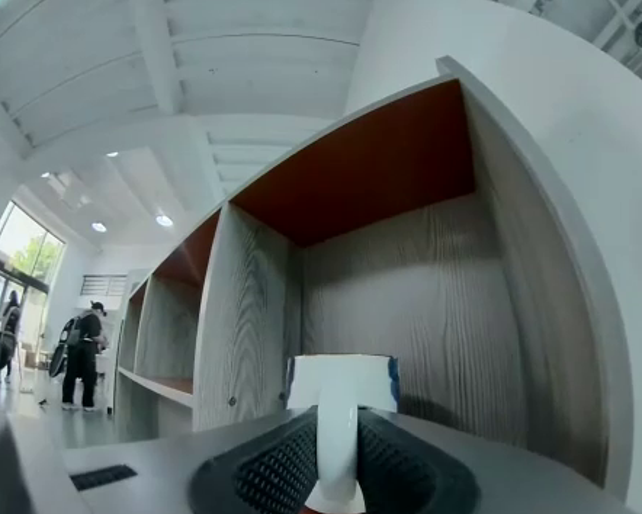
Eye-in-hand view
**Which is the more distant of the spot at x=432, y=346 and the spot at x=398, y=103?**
The spot at x=432, y=346

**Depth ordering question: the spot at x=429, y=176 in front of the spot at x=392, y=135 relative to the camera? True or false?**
False

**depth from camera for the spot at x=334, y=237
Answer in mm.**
302 millimetres

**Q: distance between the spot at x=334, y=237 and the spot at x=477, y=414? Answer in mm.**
262 millimetres

